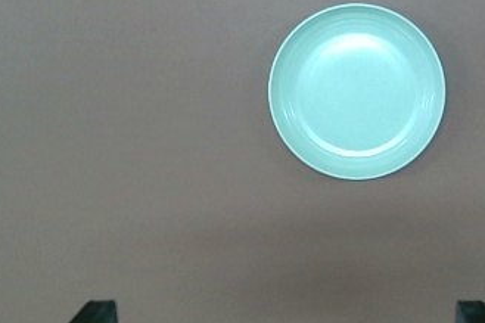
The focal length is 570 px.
In reality, the green plate is 19.6 cm wide.
